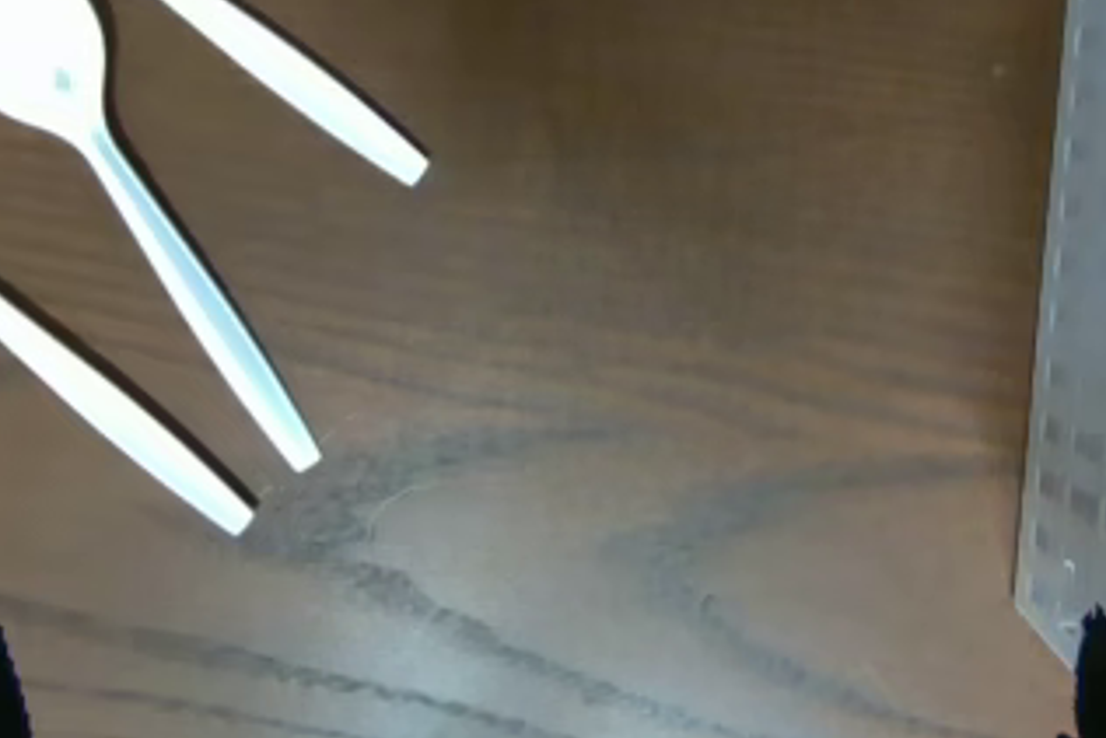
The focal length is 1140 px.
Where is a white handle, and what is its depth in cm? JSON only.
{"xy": [218, 327], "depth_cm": 29.3}
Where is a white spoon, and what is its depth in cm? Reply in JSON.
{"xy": [15, 22], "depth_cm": 28.5}
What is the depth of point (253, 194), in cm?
29.3
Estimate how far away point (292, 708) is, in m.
0.30
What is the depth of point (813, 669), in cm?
29.3
